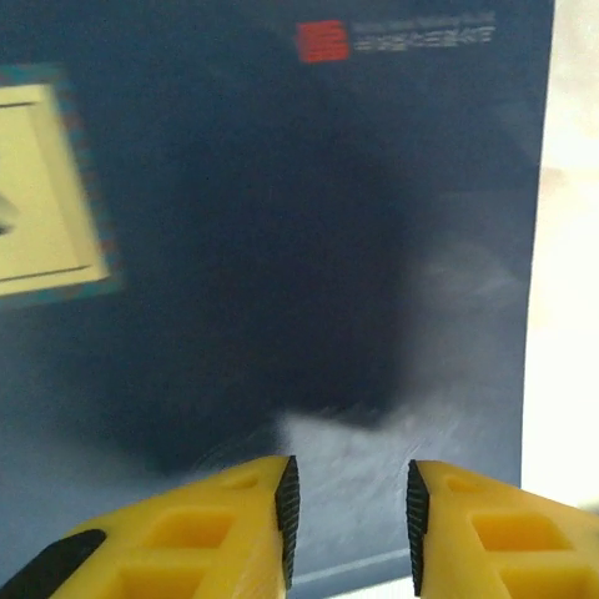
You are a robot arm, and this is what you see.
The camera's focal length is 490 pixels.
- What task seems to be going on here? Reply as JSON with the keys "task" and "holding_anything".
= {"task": "possibly reaching toward or moving over a dark flat printed item", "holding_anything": false}
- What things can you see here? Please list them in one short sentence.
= I can see two yellow gripper fingers with black pads, a dark navy flat item with a red square and pale lettering, a yellow panel with a patterned border, and a pale surface.
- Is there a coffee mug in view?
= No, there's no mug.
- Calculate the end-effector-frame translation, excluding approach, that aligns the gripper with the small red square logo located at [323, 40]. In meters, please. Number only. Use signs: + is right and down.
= -0.006, -0.076
